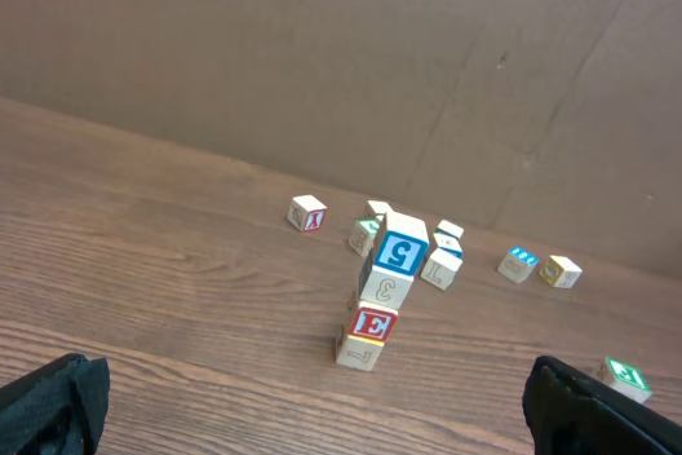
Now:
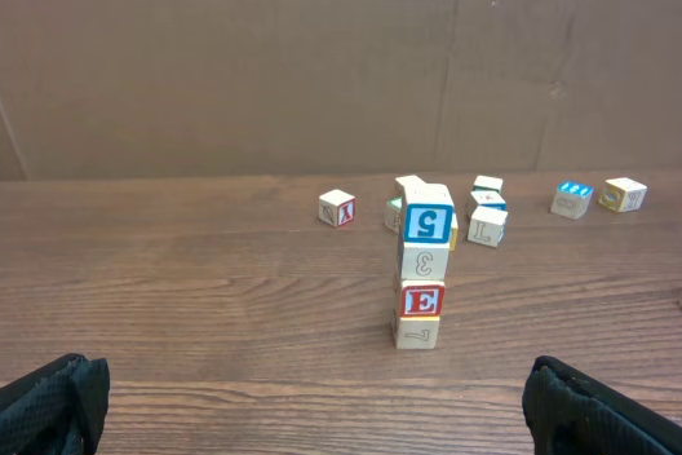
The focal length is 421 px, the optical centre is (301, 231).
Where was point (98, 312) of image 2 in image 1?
[41, 253]
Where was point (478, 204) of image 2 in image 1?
[438, 247]
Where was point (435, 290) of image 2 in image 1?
[388, 317]
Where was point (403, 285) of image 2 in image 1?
[360, 304]
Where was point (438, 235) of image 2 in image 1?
[406, 267]
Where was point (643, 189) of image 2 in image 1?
[578, 272]
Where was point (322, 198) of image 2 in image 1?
[295, 199]
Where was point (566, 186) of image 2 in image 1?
[516, 251]
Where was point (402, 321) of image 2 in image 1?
[348, 338]
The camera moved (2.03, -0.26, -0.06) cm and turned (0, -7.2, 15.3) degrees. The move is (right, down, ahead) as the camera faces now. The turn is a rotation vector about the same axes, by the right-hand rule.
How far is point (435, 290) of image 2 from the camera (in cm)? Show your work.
Match in image 1: (388, 317)
Lens distortion: small
Without the rotation = (388, 317) rotated by (0, 7.2, -15.3) degrees = (465, 286)
Shift in x = 465 - 435 = 30 px
Pixels from centre = 465 - 301 = 164 px
Depth = (focal length * move right - pixels from centre * move ahead) / shift = (421 * 2.03 - 164 * (-0.06)) / 30 = (854.63 - (-9.84)) / 30 = 864.47 / 30 = 28.8 cm
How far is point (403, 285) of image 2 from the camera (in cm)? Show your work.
Match in image 1: (360, 304)
Lens distortion: small
Without the rotation = (360, 304) rotated by (0, 7.2, -15.3) degrees = (432, 280)
Shift in x = 432 - 403 = 29 px
Pixels from centre = 432 - 301 = 131 px
Depth = (focal length * move right - pixels from centre * move ahead) / shift = (421 * 2.03 - 131 * (-0.06)) / 29 = (854.63 - (-7.86)) / 29 = 862.49 / 29 = 29.7 cm
